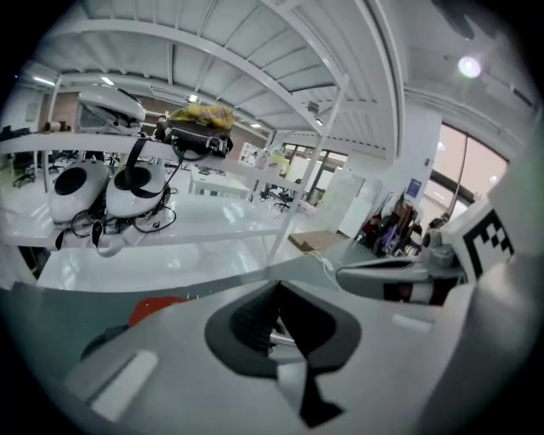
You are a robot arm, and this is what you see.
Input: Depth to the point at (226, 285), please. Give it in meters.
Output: 0.78m
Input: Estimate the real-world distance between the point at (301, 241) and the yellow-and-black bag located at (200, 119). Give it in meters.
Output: 2.14m
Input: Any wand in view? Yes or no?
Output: No
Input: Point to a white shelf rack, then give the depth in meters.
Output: (229, 217), 0.89m
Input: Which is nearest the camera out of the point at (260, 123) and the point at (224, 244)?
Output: The point at (260, 123)
